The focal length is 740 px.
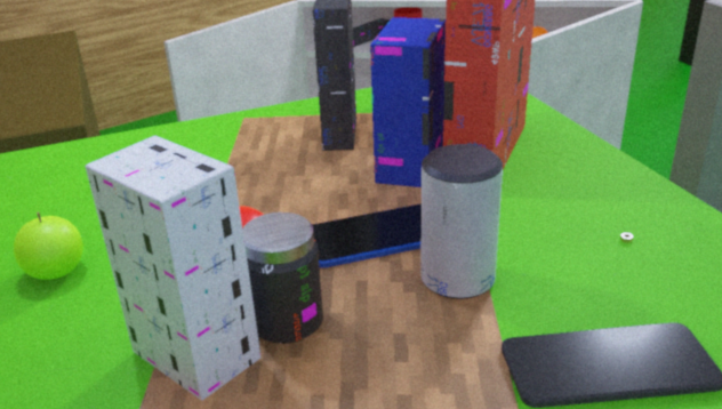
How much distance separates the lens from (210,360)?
544 mm

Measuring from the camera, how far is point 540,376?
1.810 feet

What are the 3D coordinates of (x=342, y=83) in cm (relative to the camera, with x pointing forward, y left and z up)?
(87.6, 2.3, 14.2)

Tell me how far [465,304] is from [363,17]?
179.2 cm

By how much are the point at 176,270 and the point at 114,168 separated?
86 millimetres

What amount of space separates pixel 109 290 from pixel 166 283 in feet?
0.660

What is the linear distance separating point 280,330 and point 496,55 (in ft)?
1.129

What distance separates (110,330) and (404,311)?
0.256 metres

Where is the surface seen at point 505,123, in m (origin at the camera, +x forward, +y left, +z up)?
(0.823, -0.158, 0.088)

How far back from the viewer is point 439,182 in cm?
59.5

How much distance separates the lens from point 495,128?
30.33 inches

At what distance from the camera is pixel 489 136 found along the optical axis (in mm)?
773

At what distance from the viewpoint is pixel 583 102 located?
6.235ft

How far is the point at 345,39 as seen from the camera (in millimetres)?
849

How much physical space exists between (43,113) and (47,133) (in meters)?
0.112

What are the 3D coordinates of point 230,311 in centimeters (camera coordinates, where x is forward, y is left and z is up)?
(54.5, 9.8, -8.0)

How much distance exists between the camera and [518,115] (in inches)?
35.20

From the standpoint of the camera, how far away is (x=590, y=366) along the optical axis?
0.560 meters
